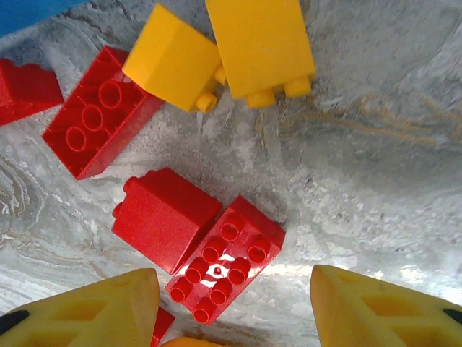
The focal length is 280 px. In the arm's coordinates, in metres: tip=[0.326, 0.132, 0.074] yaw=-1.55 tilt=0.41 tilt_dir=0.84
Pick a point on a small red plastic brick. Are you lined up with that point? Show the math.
Small red plastic brick: at (244, 240)
Where the gripper would land: (260, 236)
Error right in the image ~ -0.007 m
Error up in the image ~ -0.003 m
Image right, in the arm's axes = (cos(yaw), sin(yaw)) = (cos(-1.55), sin(-1.55)) = (0.021, -1.000)
Image up, in the arm's axes = (-sin(yaw), cos(yaw)) = (1.000, 0.021)
Move = error right * image right + error up * image up = -0.007 * (0.021, -1.000) + (-0.003) * (1.000, 0.021) = (-0.003, 0.007) m
Target = tip + move = (0.326, 0.132) + (-0.003, 0.007) = (0.323, 0.139) m
Distance to move = sqrt((-0.003)**2 + 0.007**2) = 0.008 m
Lined up (within 0.02 m)? 0.008 < 0.02, so yes
